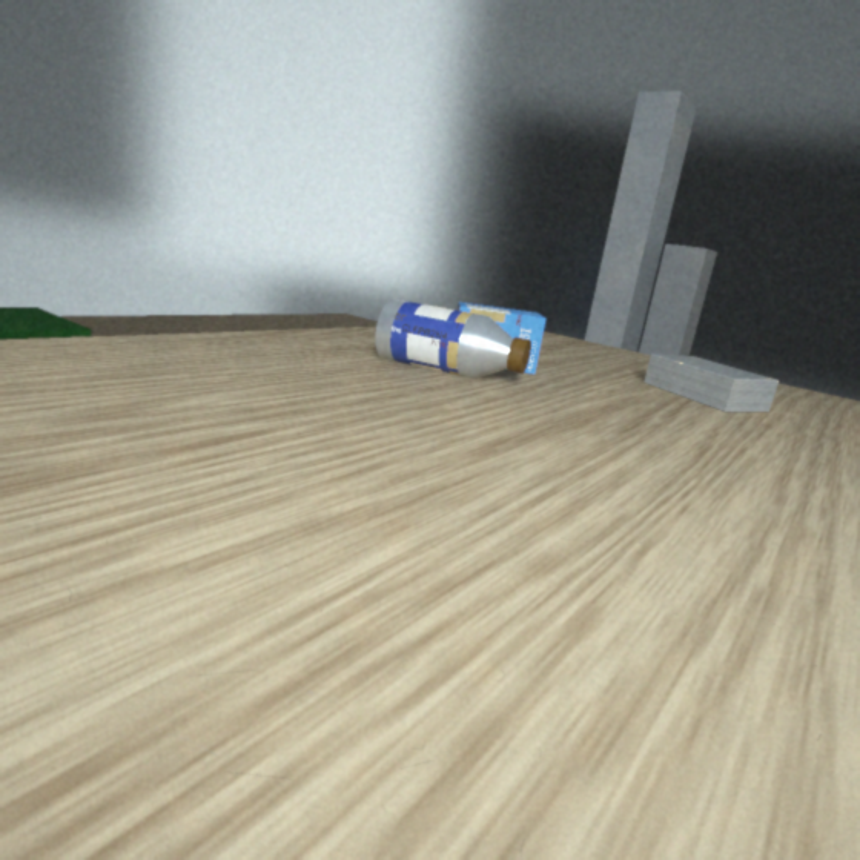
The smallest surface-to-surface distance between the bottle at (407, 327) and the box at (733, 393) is 173 millimetres.
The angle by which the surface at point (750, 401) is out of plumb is 0°.
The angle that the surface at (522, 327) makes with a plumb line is 0°.
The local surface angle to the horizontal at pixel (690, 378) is 90°.
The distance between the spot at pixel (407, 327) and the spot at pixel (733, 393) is 305 millimetres.
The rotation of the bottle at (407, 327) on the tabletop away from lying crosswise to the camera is 22°.
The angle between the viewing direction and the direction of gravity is 73°.
